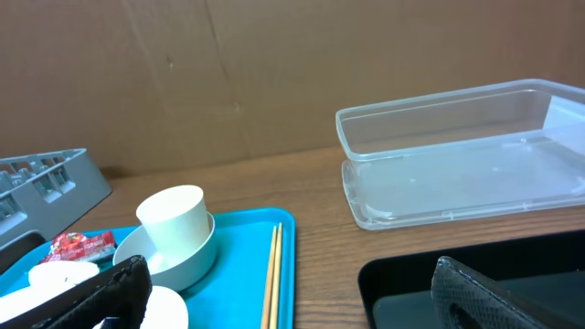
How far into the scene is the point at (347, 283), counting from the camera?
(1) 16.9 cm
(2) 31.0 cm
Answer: (2) 31.0 cm
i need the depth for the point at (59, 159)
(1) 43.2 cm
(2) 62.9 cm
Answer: (2) 62.9 cm
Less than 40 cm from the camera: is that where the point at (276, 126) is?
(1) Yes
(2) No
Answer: (2) No
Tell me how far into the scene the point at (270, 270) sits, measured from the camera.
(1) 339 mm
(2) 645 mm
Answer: (1) 339 mm
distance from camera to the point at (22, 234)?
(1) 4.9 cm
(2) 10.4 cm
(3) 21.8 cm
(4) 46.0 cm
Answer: (4) 46.0 cm
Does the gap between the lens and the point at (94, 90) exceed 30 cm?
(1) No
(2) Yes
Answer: (2) Yes
